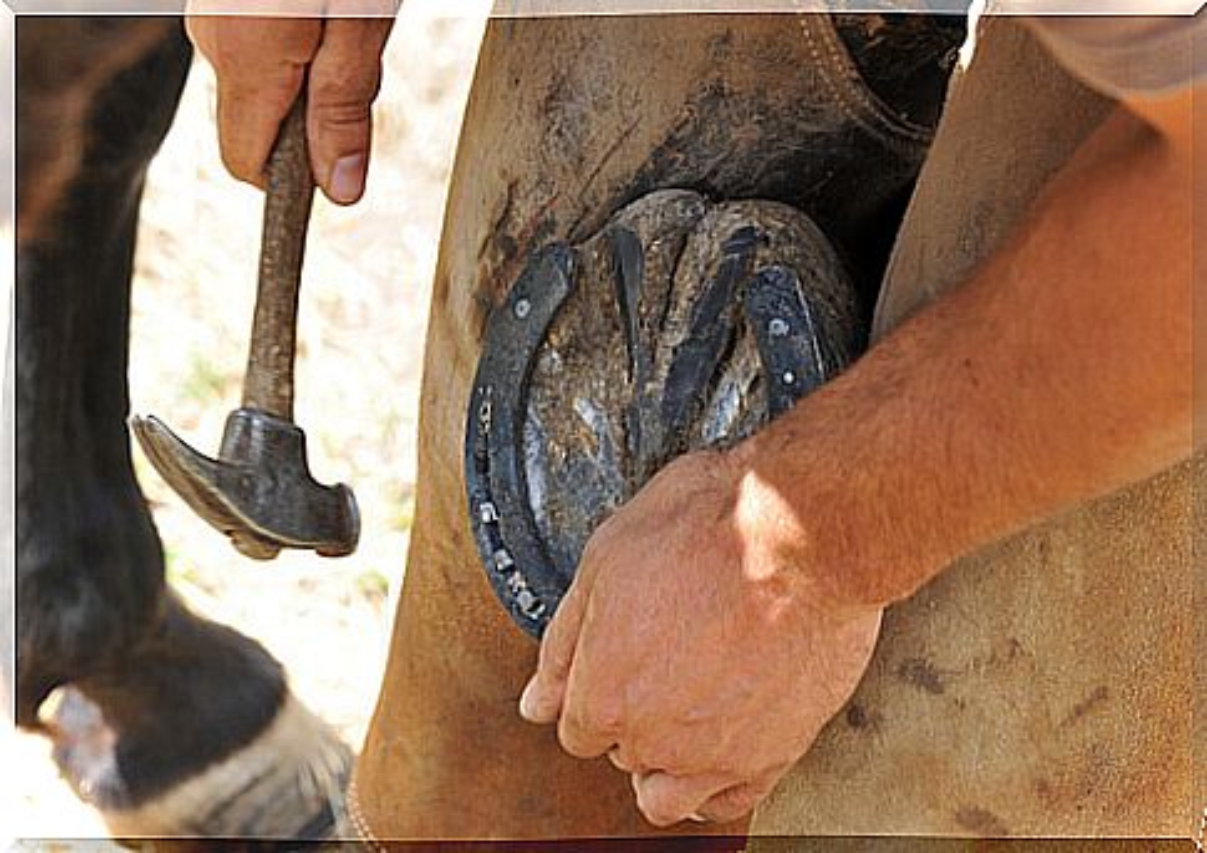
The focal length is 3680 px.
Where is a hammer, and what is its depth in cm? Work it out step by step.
Pixel: (265, 421)
Edge pixels: (255, 555), (299, 98)
Apparent span = √((299 − 255)² + (555 − 98)²) = 459 px
Actual span ≈ 22.0 cm
Distance from the camera = focal length × actual span ÷ apparent span = 3680 × 22.0 ÷ 459 = 176.4 cm
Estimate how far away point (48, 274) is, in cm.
214.7
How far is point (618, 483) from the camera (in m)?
1.64
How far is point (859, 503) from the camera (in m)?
1.41
